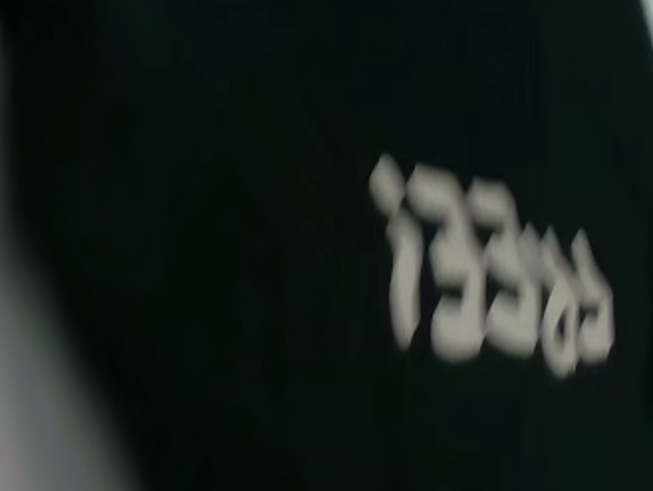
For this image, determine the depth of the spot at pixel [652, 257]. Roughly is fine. 55 centimetres
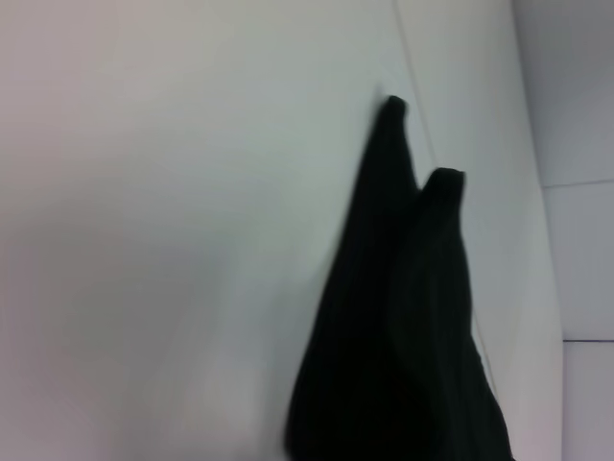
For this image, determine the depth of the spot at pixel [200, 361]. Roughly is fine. 16 centimetres
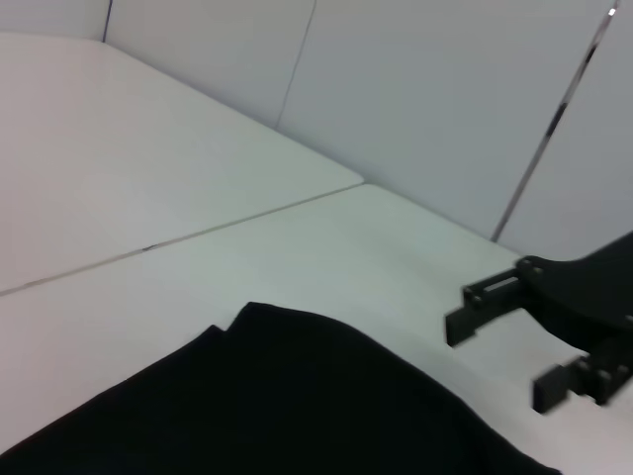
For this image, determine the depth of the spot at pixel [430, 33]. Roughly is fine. 80 centimetres
